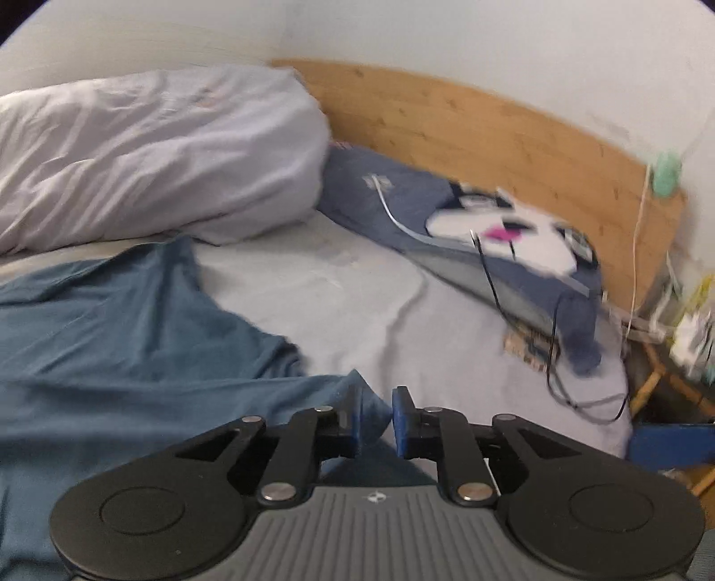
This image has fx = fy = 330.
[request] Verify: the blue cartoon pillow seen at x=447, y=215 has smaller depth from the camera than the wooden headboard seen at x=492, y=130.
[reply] yes
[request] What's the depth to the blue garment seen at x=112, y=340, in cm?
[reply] 22 cm
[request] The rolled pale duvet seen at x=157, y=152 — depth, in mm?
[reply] 372 mm
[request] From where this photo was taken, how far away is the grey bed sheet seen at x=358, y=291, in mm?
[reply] 428 mm
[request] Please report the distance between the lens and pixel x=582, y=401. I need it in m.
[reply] 0.36 m
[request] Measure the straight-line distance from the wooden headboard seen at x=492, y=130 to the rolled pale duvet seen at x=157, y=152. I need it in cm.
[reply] 76 cm
